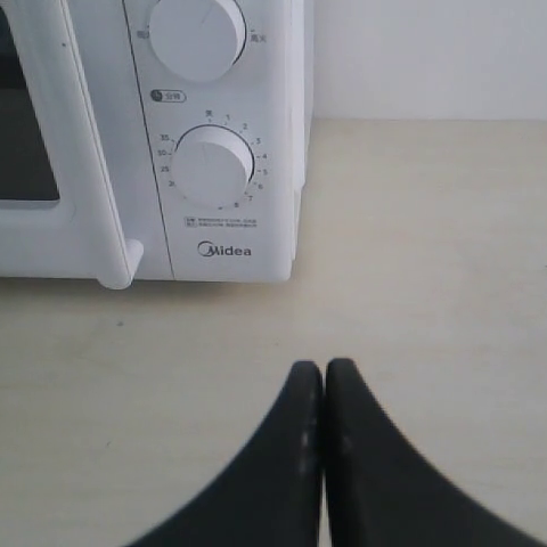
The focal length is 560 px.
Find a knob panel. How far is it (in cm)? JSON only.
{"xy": [218, 160], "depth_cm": 31.0}
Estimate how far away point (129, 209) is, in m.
0.350
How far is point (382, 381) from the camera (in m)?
0.331
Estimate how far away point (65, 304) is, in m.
0.385
